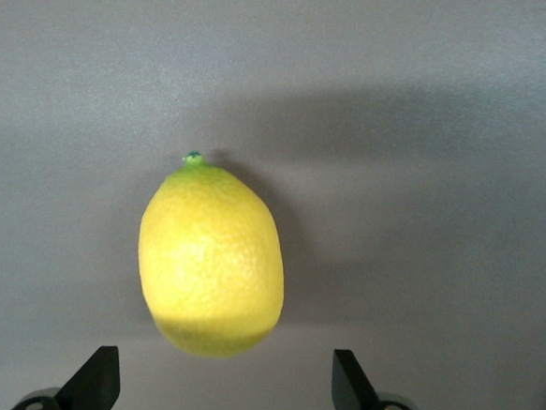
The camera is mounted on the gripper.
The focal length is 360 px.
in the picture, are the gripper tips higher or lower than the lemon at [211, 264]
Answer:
Lower.
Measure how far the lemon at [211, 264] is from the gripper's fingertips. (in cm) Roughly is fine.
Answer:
6 cm.
